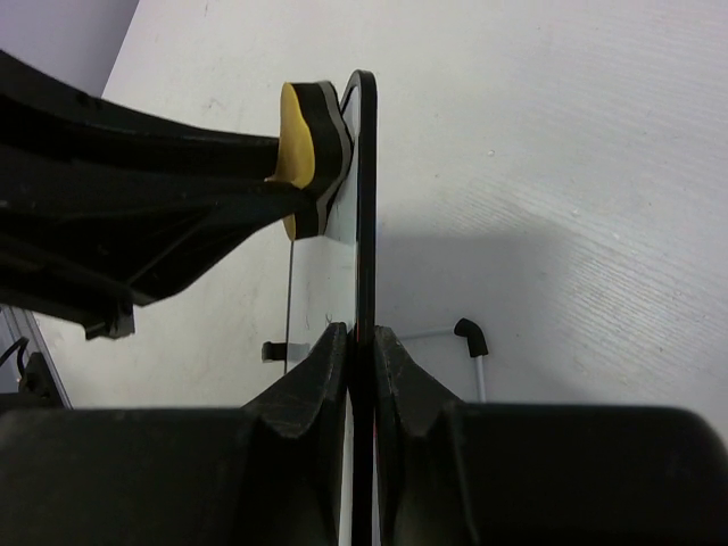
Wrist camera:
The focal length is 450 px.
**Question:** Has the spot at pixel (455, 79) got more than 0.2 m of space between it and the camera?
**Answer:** Yep.

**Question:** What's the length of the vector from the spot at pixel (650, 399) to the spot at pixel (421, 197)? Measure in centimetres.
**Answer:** 17.4 cm.

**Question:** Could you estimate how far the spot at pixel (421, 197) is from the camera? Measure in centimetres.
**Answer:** 30.3 cm.

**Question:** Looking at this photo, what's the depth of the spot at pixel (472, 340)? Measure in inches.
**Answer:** 10.3 in.

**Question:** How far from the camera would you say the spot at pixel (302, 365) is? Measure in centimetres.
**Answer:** 10.3 cm.

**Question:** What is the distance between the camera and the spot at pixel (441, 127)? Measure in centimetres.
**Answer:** 30.3 cm.

